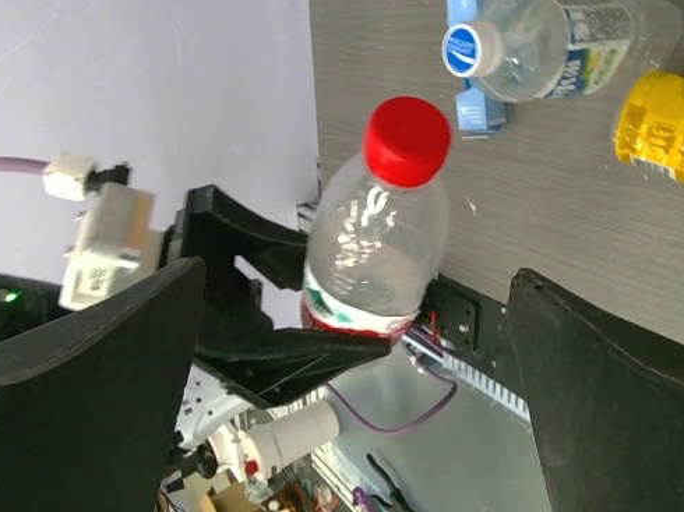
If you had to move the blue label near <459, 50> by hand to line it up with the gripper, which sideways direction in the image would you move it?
Left.
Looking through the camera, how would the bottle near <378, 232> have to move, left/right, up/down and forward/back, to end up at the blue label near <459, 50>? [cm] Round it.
Right: 5 cm, up: 10 cm, forward: 7 cm.
